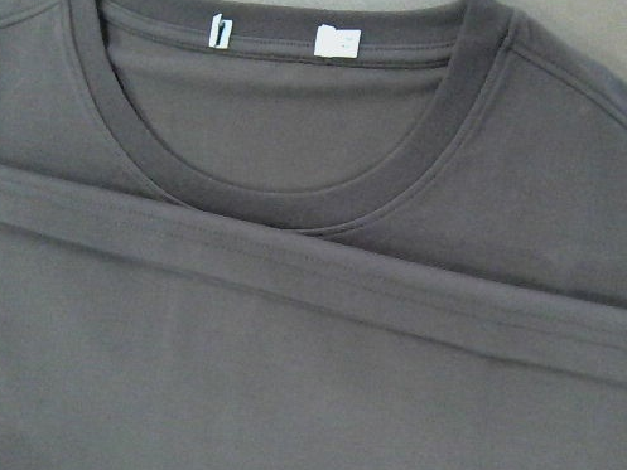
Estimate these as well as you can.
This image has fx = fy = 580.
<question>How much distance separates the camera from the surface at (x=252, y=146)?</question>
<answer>10.7 inches</answer>
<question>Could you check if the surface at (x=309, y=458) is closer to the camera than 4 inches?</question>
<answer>nope</answer>
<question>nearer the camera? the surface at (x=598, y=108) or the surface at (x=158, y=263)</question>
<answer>the surface at (x=598, y=108)</answer>
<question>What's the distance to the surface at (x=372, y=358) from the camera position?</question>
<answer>10.6 inches</answer>
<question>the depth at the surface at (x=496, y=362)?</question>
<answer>10.0 inches</answer>
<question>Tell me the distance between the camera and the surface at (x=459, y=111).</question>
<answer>9.8 inches</answer>
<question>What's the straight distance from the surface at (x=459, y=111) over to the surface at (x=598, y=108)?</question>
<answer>2.2 inches</answer>
